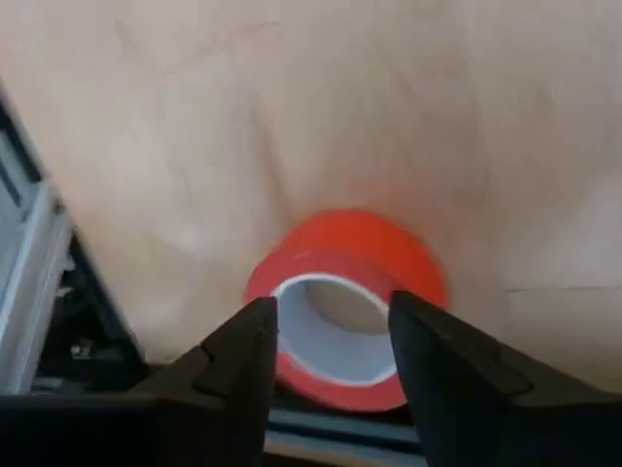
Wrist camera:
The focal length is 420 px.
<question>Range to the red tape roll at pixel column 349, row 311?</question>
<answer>148 mm.</answer>
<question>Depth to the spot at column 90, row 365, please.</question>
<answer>220 mm, roughly.</answer>
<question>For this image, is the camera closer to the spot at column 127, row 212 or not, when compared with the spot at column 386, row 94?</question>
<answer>no</answer>
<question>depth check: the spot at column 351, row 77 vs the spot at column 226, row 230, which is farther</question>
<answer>The spot at column 226, row 230 is deeper.</answer>
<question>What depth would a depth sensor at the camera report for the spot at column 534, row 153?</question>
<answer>It's about 104 mm away.</answer>
